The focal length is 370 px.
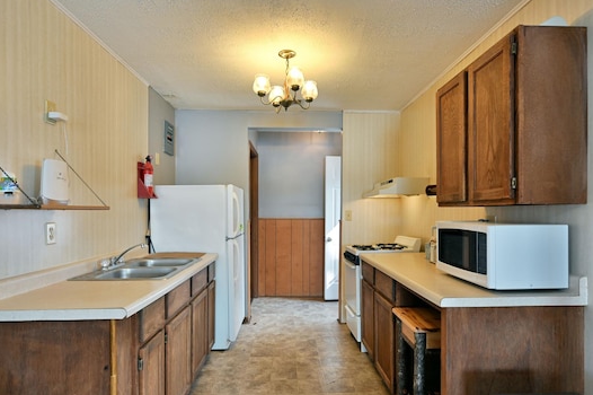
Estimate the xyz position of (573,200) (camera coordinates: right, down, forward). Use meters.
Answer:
(1.22, 0.01, 1.60)

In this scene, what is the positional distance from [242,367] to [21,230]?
6.19 feet

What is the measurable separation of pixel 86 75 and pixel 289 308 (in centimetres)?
337

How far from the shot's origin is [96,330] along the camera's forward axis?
1.44 m

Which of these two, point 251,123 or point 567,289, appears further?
point 251,123

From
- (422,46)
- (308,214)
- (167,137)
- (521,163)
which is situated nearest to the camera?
(521,163)

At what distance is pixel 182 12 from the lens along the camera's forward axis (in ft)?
6.94

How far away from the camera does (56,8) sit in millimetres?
2023

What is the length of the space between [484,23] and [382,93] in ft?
4.32

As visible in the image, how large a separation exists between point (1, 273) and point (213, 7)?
1.66 m

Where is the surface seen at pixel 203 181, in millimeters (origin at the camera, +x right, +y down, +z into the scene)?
(-1019, -174, 4045)

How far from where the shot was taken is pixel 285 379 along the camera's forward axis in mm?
2682

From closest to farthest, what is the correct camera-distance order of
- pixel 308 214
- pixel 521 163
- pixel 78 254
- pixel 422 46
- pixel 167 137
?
pixel 521 163 < pixel 78 254 < pixel 422 46 < pixel 167 137 < pixel 308 214

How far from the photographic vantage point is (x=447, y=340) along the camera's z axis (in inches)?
62.7

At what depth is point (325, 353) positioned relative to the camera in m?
3.16

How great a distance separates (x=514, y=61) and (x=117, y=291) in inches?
82.9

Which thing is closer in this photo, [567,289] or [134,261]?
[567,289]

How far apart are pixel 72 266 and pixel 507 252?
2.25m

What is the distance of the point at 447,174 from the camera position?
7.57 feet

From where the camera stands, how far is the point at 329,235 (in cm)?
493

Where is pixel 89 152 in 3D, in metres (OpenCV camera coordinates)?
(-1.29, -0.28, 2.32)

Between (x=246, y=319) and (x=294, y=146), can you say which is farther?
(x=294, y=146)

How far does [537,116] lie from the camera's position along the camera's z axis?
162 centimetres
